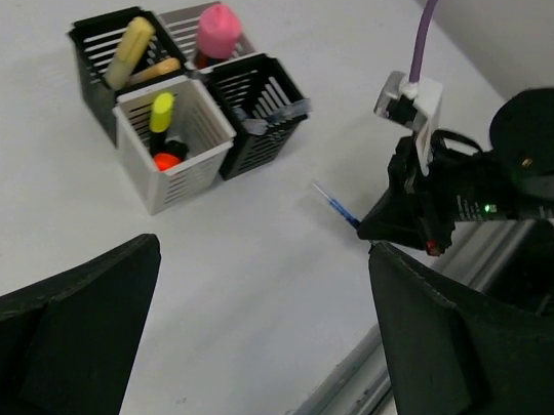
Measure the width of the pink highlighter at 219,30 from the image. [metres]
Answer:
Somewhere near 0.039 metres.
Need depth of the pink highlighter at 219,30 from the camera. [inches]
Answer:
The depth is 15.3 inches.
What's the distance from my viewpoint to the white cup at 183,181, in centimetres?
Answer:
The white cup at 183,181 sits about 38.8 centimetres away.
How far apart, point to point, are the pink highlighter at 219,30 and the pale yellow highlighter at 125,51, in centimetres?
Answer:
It comes to 9.6 centimetres.
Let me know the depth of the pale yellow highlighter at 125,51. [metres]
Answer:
The camera is 0.398 metres from the pale yellow highlighter at 125,51.
